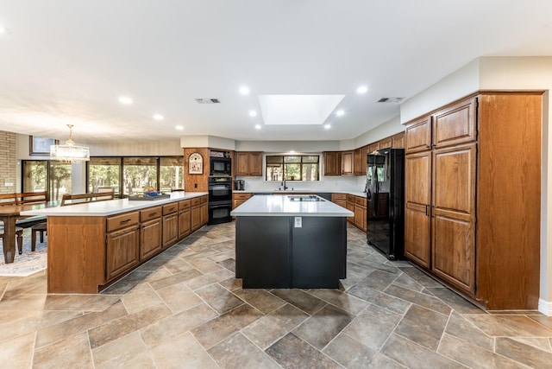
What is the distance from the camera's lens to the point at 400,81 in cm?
257

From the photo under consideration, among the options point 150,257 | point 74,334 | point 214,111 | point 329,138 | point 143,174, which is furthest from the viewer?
point 143,174

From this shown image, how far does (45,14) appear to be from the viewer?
1.52 m

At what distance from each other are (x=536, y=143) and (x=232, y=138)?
5623 millimetres

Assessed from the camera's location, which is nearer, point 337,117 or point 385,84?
point 385,84

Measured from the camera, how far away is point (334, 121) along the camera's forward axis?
437 centimetres

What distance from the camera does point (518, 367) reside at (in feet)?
4.57

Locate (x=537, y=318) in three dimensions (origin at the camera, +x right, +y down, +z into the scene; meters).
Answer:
(2.36, 1.20, 1.91)

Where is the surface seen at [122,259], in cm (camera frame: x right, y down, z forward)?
(-186, 91, 258)

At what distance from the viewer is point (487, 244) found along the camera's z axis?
6.72 feet

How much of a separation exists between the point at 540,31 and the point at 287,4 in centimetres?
206

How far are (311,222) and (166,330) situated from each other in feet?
5.39

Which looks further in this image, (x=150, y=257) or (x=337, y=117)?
(x=337, y=117)

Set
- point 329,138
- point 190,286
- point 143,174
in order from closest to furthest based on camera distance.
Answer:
point 190,286, point 329,138, point 143,174

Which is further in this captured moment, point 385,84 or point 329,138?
point 329,138

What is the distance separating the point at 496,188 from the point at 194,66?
3.26 meters

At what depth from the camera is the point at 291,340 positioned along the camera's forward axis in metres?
1.62

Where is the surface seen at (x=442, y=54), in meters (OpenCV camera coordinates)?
(1.58, -1.23, 2.01)

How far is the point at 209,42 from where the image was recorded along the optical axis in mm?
1858

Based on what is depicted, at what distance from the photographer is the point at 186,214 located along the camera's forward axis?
4438 mm

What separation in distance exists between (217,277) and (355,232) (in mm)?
3370

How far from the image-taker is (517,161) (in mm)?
2020

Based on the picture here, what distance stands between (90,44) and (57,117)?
329cm
